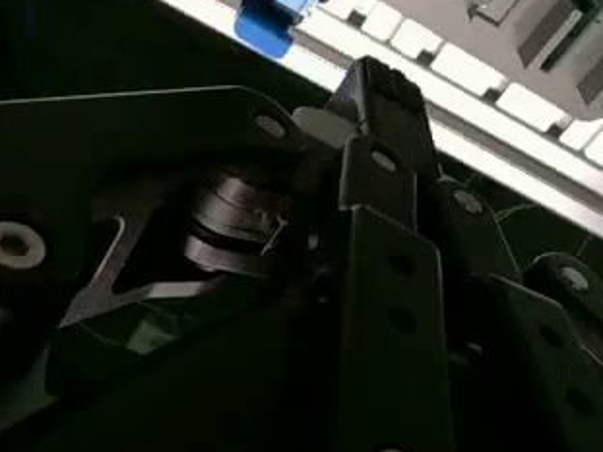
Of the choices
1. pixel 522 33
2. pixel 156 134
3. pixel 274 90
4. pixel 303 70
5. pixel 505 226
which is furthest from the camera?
pixel 505 226

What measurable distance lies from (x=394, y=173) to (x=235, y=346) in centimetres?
5.2

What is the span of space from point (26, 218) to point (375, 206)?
5.2 cm

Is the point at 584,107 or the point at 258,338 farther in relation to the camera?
the point at 584,107

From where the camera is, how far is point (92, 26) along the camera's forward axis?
126.0 centimetres

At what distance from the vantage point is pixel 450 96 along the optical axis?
385 millimetres

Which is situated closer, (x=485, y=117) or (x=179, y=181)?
(x=179, y=181)

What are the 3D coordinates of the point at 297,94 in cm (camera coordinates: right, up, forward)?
(-0.6, 22.8, 130.7)

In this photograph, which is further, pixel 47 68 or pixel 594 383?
pixel 47 68

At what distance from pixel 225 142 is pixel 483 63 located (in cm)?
28.5

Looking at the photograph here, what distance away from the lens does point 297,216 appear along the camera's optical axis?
0.381 feet

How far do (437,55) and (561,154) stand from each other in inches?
3.45

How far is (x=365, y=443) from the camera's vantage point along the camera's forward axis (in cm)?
6.9

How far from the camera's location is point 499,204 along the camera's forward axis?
144.4cm

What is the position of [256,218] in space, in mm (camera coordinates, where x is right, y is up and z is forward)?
(-7, 1, 115)

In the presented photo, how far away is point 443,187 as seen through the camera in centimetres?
13.3

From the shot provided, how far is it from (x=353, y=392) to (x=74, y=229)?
33mm

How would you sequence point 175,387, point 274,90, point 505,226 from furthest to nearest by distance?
1. point 505,226
2. point 274,90
3. point 175,387

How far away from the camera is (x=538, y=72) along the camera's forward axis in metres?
0.363

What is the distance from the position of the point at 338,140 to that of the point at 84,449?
81mm

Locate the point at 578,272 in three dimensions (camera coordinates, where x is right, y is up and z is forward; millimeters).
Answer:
(45, -7, 124)

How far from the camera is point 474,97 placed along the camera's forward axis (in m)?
0.384

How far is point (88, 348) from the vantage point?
169.6 centimetres
